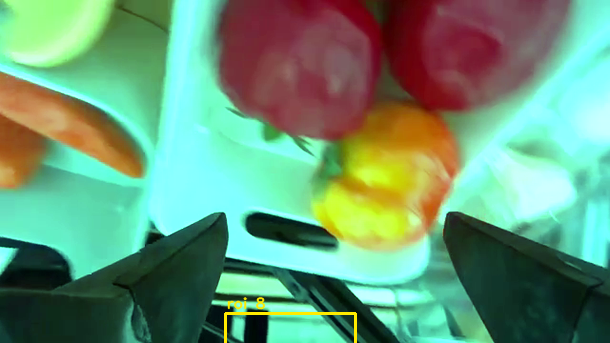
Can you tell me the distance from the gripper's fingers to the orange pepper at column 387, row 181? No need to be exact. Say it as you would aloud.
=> Four centimetres.
